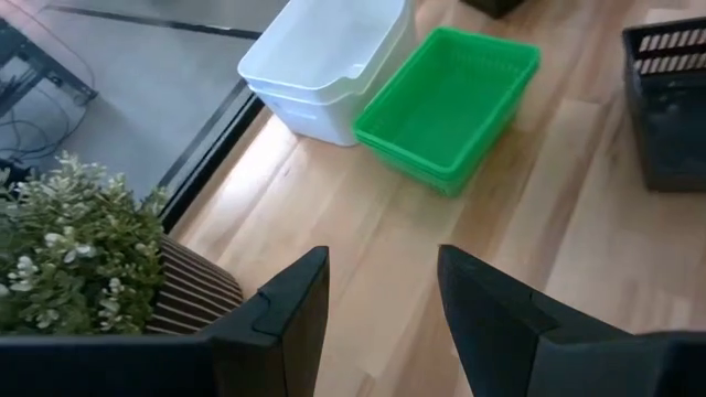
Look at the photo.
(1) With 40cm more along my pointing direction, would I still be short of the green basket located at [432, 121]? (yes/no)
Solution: no
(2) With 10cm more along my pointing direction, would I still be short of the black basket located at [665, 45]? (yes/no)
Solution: yes
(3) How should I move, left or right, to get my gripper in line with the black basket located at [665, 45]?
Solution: right
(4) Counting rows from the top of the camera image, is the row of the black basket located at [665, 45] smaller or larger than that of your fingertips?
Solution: smaller
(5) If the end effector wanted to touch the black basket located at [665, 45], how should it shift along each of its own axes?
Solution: right by 28.4cm, up by 8.0cm, forward by 27.2cm
